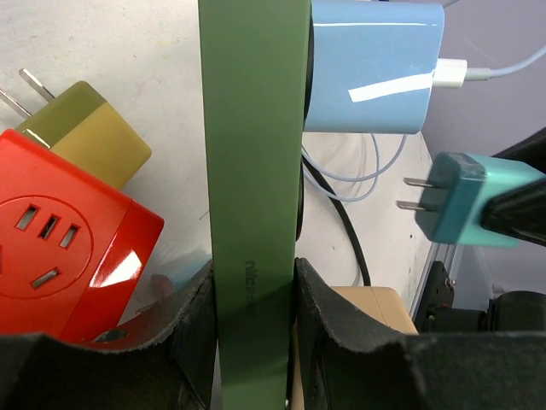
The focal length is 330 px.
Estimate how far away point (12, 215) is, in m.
0.097
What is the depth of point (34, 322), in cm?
9.8
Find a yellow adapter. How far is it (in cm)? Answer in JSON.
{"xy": [77, 125], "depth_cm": 14.2}
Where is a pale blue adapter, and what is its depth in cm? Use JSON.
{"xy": [376, 49], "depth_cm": 10.4}
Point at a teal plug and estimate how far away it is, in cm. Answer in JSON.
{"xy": [461, 183], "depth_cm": 14.6}
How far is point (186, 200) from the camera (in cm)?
20.7
